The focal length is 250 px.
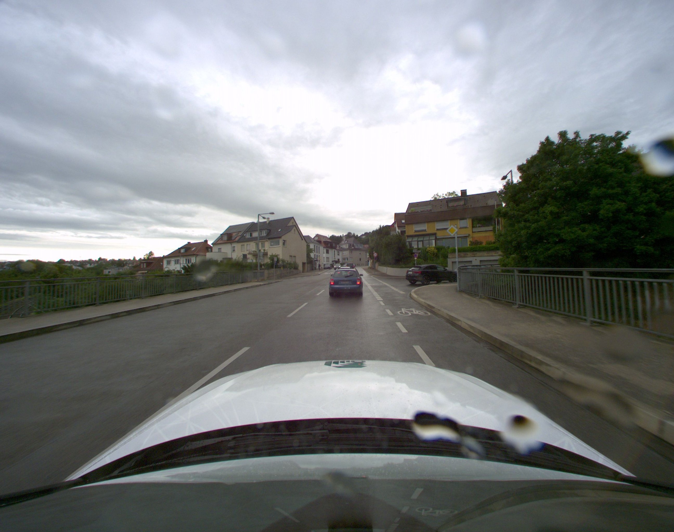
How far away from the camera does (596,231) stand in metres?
11.9

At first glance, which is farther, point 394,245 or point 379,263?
point 379,263

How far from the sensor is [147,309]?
10.3 metres

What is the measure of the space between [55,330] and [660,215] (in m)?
22.4

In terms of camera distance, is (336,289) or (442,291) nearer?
(336,289)

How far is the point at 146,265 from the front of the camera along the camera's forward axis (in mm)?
72409

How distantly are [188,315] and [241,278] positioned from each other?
15.9 metres

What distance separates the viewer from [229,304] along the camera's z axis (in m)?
11.6

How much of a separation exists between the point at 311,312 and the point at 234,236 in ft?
180

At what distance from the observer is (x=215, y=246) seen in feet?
192

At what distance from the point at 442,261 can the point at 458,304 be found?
2671cm

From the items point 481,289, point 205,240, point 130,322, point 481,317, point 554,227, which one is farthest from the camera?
point 205,240

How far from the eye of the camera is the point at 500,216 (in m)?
15.3

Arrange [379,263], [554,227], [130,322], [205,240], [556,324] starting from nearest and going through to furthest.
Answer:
1. [556,324]
2. [130,322]
3. [554,227]
4. [379,263]
5. [205,240]

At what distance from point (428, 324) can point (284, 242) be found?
51.5 m

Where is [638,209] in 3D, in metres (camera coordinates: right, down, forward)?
(12.91, -2.35, 10.98)

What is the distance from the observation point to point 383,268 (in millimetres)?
44100

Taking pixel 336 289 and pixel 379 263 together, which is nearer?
pixel 336 289

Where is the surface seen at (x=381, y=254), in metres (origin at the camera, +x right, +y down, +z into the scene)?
(7.39, -1.77, 47.12)

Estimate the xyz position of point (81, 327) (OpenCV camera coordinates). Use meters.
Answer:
(-7.78, 1.87, 7.55)

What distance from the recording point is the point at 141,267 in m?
73.3

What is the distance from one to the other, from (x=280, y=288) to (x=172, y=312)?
10.3 meters

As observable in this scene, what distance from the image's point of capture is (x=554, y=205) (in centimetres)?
1270
